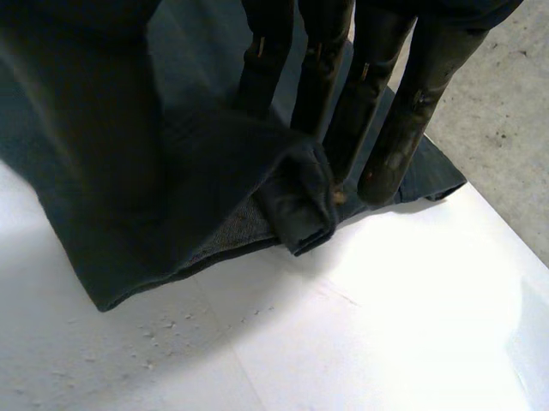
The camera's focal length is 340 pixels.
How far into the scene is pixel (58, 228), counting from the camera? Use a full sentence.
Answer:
Measured from the camera, pixel (58, 228) is 9.6 centimetres away.
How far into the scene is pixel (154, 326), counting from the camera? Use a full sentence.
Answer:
Relative to the camera, pixel (154, 326) sits at a depth of 10.0 centimetres.
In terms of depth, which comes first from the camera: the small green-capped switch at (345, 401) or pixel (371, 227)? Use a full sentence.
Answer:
This photo doesn't show any small green-capped switch.
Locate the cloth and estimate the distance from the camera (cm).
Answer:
(105, 264), 9.1 centimetres
